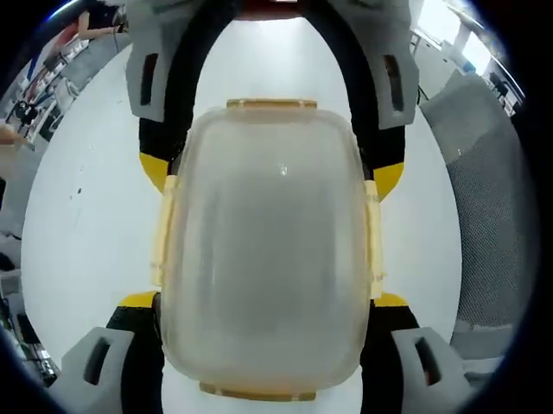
How far are pixel (148, 266) and pixel (410, 300) from each other, in cm?
=> 26.7
Where along the depth axis is pixel (410, 300), counting from the camera, in cm?
=> 12.9
Give me the range from the camera to pixel (199, 106). Give it in cm.
=> 20.3
What is the direct line distance between pixel (199, 106) and pixel (408, 249), in cm?
=> 30.2
